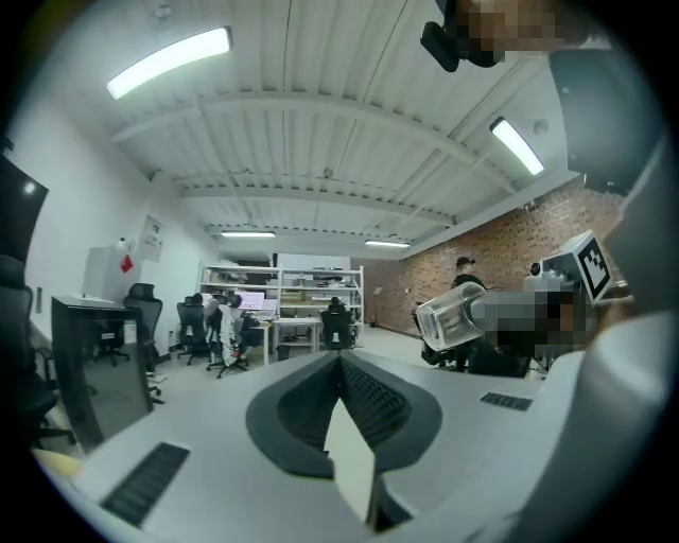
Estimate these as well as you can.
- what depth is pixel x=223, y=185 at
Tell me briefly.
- Along the camera's viewing axis, pixel x=223, y=185 is 3346 millimeters out.
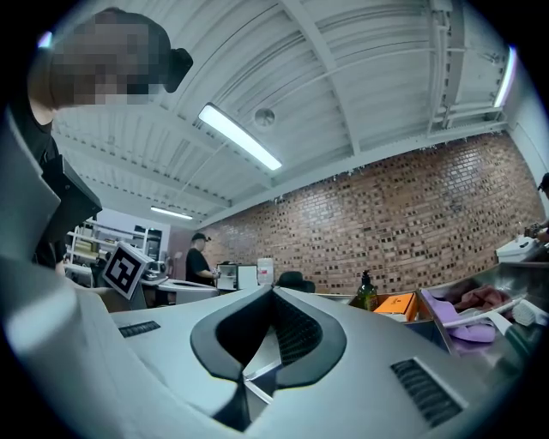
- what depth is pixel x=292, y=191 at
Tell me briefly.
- Along the camera's viewing axis, pixel x=292, y=191 is 3452 millimeters out.
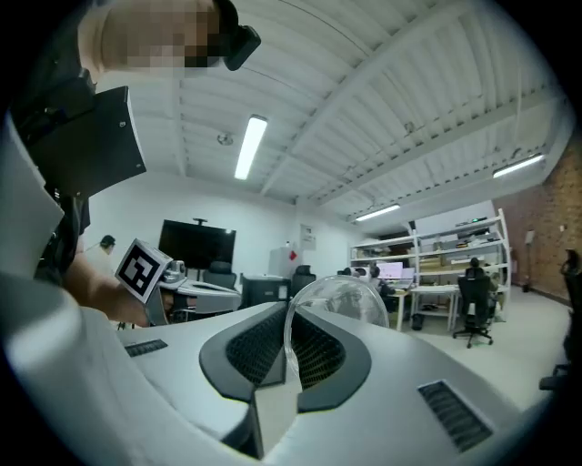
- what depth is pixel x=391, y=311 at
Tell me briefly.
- Along the camera's viewing axis, pixel x=391, y=311 is 2796 millimeters out.
